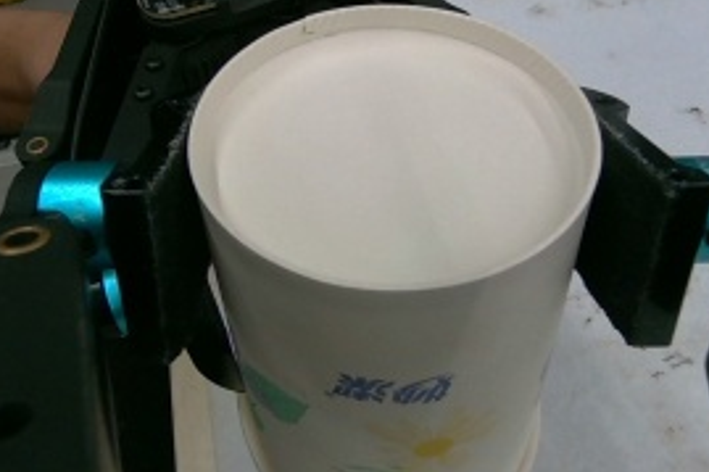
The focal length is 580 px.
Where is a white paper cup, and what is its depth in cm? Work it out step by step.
Pixel: (396, 143)
Edge pixels: (212, 239), (578, 239)
Size in pixels = 578 - 212 = 366 px
True size ≈ 4.6 cm
Distance = focal length · true size / size in pixels = 580 · 4.6 / 366 = 7.3 cm
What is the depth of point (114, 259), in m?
0.076
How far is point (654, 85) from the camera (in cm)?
30.8
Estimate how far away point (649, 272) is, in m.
0.075
